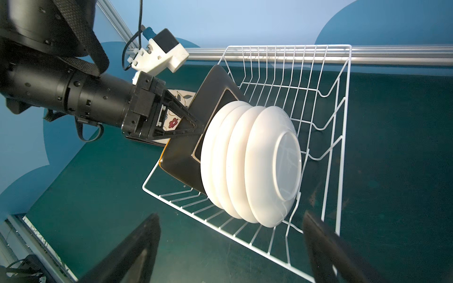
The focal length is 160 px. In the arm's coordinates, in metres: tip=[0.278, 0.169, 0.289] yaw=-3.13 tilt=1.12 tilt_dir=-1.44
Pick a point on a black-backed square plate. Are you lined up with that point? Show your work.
Black-backed square plate: pixel (181, 157)
Spot straight below the gripper: (261, 242)
Offset right in the image ≈ -0.091 m
Offset up in the image ≈ 0.093 m
Image right, in the arm's axes = (cos(yaw), sin(yaw)) = (cos(-3.13), sin(-3.13)) = (-1.000, -0.012)
Image up, in the arm's axes = (-sin(yaw), cos(yaw)) = (0.012, -1.000)
Move = offset right × image right + offset up × image up = -0.091 × (-1.000, -0.012) + 0.093 × (0.012, -1.000) = (0.092, -0.092) m
Target = tip + move = (0.278, 0.169) + (0.092, -0.092) = (0.370, 0.077) m
Length of the move = √(0.092² + (-0.092)²) = 0.130 m
Lined up (within 0.02 m)? 0.130 ≥ 0.02, so no
